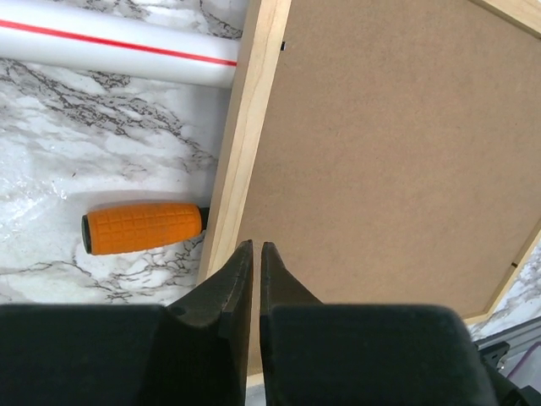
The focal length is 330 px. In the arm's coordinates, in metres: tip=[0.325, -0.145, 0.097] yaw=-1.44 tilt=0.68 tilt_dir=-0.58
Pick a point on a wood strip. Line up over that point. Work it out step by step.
Wood strip: pixel (265, 16)
Spot straight below the gripper: (219, 210)
Gap right in the image ≈ 0.023 m
Gap up in the image ≈ 0.099 m
Image right, in the arm's axes = (cos(yaw), sin(yaw)) = (cos(-1.44), sin(-1.44)) = (0.130, -0.991)
Image up, in the arm's axes = (-sin(yaw), cos(yaw)) = (0.991, 0.130)
Move = gap right × image right + gap up × image up = 0.023 × (0.130, -0.991) + 0.099 × (0.991, 0.130) = (0.101, -0.010) m
Goal = tip + move = (0.325, -0.145) + (0.101, -0.010) = (0.426, -0.155) m
Length of the move = √(0.101² + (-0.010)²) = 0.101 m
Already lined up (within 0.02 m)? 0.101 ≥ 0.02, so no
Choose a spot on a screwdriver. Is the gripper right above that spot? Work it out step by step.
Screwdriver: pixel (132, 227)
Spot straight below the gripper: (219, 210)
Gap right in the image ≈ -0.047 m
Gap up in the image ≈ -0.005 m
Image right, in the arm's axes = (cos(yaw), sin(yaw)) = (cos(-1.44), sin(-1.44)) = (0.130, -0.991)
Image up, in the arm's axes = (-sin(yaw), cos(yaw)) = (0.991, 0.130)
Move = gap right × image right + gap up × image up = -0.047 × (0.130, -0.991) + (-0.005) × (0.991, 0.130) = (-0.011, 0.046) m
Goal = tip + move = (0.325, -0.145) + (-0.011, 0.046) = (0.314, -0.099) m
Length of the move = √((-0.011)² + 0.046²) = 0.047 m
Lined up (within 0.02 m)? 0.047 ≥ 0.02, so no
